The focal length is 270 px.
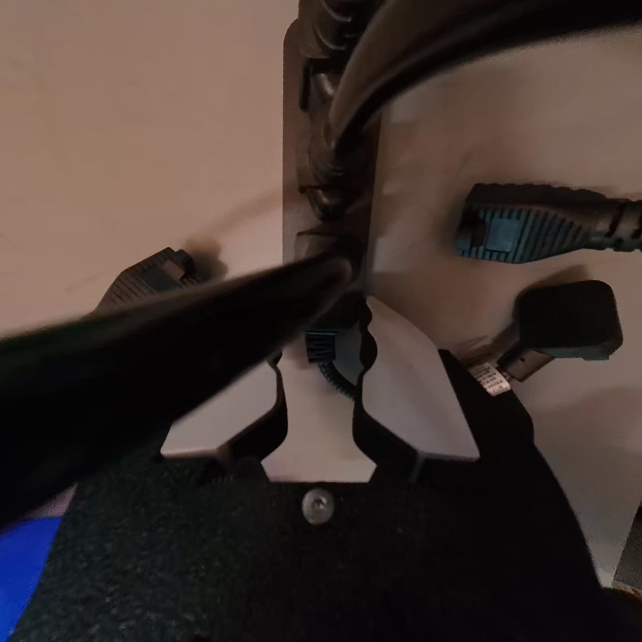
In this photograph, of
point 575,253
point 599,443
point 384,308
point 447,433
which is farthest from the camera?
point 599,443

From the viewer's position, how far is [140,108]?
0.426 ft

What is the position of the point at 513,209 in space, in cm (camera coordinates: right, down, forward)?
(7.4, -4.3, 10.3)

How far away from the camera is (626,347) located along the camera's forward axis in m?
0.148

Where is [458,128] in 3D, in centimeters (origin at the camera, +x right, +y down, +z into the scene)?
(6.2, -8.7, 12.2)

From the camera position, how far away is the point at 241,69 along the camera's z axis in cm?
12.2

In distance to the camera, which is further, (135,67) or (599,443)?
(599,443)

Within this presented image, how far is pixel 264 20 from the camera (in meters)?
0.115

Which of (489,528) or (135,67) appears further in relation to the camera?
(135,67)

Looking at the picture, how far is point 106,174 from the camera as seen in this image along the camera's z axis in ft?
0.463

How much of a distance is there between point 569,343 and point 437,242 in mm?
73

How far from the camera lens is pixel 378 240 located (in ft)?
0.463

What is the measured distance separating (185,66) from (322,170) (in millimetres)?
100

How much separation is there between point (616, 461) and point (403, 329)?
0.637ft

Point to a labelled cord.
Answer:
(569,319)

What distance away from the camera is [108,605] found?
38mm

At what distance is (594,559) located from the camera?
0.681 feet

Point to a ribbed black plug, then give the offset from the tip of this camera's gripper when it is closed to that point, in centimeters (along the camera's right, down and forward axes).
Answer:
(319,347), offset (0.0, 2.4, -0.8)

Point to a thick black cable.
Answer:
(173, 333)

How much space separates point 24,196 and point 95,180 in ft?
0.145
